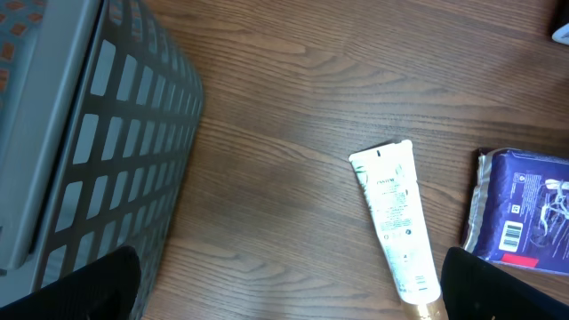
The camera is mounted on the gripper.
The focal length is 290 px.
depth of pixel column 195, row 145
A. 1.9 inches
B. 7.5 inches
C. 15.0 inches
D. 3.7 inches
C
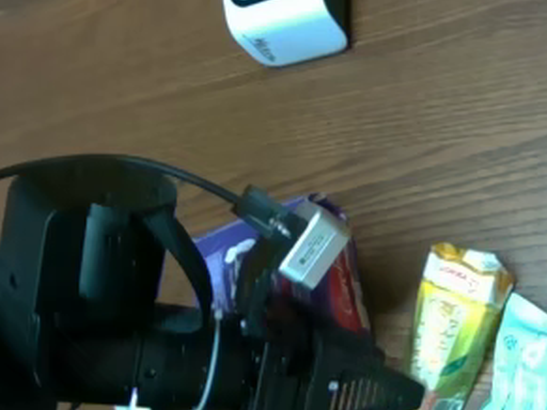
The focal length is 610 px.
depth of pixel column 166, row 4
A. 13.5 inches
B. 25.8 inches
B
